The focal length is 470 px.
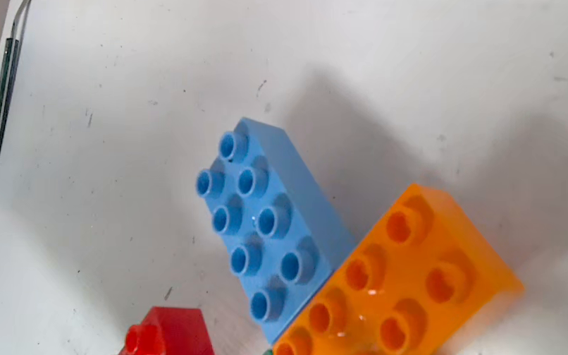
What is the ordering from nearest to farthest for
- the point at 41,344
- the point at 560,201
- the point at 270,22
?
the point at 560,201 < the point at 270,22 < the point at 41,344

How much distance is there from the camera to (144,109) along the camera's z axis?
29.9 centimetres

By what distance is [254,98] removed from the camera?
8.70 inches

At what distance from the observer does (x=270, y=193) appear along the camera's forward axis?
0.152 m

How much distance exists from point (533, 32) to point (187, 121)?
0.585 feet

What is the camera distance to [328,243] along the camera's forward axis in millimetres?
140

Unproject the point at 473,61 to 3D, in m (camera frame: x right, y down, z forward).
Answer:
(0.060, -0.034, 0.143)

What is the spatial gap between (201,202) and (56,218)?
182 millimetres

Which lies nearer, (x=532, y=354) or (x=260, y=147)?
(x=532, y=354)

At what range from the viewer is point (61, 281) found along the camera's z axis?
35.3cm

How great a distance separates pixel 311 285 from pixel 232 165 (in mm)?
50

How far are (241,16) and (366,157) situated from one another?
0.354 feet

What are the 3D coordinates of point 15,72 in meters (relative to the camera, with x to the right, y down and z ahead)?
(-0.256, -0.095, 0.506)

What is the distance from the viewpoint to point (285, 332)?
0.134m

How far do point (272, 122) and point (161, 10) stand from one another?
13.4 cm

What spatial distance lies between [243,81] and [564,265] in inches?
6.24

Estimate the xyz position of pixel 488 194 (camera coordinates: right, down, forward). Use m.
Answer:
(0.061, 0.005, 0.134)

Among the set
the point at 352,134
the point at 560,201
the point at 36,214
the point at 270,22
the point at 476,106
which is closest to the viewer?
the point at 560,201

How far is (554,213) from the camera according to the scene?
12.0cm

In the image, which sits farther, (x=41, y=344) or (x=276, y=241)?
(x=41, y=344)

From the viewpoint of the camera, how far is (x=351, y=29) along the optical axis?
0.182 m

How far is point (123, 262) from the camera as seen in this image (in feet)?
0.956

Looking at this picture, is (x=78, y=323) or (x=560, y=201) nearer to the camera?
(x=560, y=201)
